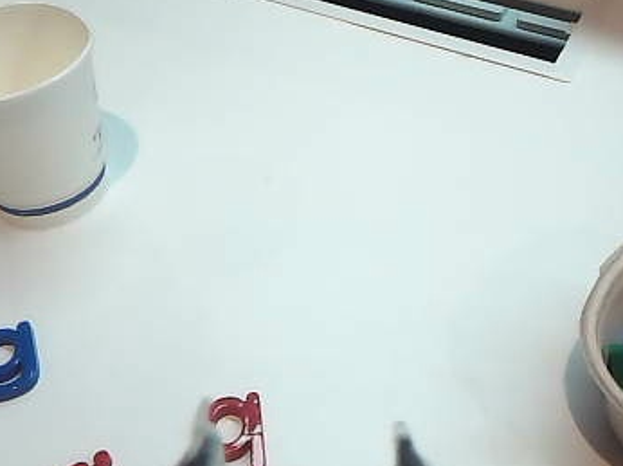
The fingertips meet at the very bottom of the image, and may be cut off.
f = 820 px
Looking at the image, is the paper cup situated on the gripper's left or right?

Left.

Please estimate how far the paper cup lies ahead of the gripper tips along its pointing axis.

11.0 inches.

